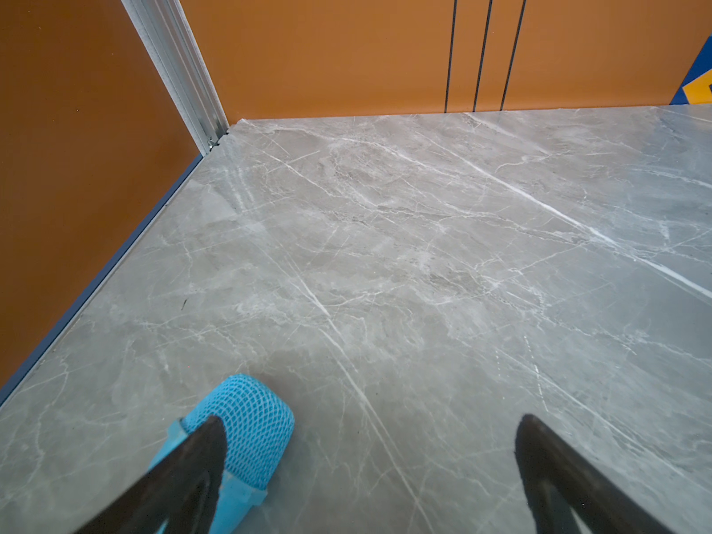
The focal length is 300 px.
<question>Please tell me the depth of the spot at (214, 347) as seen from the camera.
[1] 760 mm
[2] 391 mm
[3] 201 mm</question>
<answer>3</answer>
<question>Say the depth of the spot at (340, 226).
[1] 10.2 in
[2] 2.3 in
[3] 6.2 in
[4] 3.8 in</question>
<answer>1</answer>
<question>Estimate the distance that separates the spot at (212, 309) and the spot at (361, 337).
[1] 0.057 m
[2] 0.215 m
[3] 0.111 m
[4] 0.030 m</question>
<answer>3</answer>
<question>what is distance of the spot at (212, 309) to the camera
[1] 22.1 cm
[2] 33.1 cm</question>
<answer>1</answer>
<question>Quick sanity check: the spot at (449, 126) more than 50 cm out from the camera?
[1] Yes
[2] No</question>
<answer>2</answer>
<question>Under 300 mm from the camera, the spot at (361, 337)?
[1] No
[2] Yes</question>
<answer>2</answer>
